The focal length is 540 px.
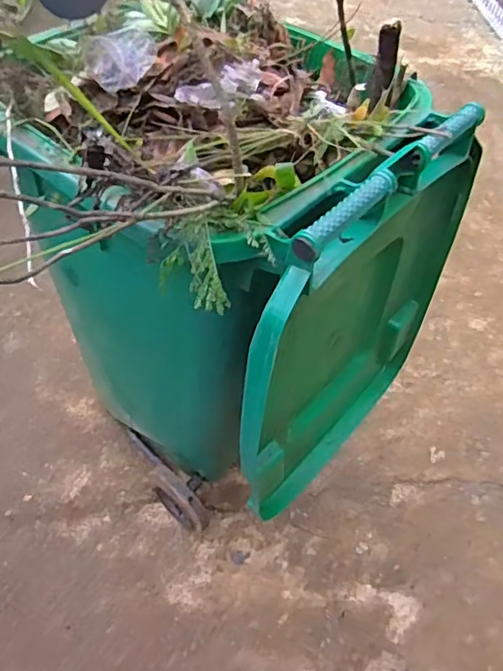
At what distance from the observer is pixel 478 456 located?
158.3 cm

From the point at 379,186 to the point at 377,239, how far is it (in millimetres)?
230

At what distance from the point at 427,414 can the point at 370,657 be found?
2.243 ft

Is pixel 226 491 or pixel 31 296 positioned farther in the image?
pixel 31 296

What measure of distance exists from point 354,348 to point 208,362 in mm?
333

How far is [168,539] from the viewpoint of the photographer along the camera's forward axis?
1.353 metres

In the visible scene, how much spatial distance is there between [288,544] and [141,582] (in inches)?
14.50

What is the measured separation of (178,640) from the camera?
1.228 m

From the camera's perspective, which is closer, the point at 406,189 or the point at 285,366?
the point at 406,189

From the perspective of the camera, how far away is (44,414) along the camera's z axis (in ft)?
5.045

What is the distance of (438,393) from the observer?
1.695 meters

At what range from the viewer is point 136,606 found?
1.260 m

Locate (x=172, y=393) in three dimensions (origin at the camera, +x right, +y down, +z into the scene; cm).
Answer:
(-16.4, 12.0, 111.4)

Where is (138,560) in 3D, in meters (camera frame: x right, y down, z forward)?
(-0.276, 0.547, 1.318)

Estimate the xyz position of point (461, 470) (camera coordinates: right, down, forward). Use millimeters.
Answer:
(588, 379, 1540)

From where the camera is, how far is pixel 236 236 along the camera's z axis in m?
0.615

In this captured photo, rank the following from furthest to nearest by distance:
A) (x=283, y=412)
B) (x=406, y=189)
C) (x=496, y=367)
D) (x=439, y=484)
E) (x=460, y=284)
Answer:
(x=460, y=284), (x=496, y=367), (x=439, y=484), (x=283, y=412), (x=406, y=189)

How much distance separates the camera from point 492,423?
5.444ft

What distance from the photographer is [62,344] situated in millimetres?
1676

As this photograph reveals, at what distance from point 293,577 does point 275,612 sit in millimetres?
90

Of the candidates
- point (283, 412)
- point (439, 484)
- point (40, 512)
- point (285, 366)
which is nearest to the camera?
point (285, 366)

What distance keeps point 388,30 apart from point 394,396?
112.4 cm
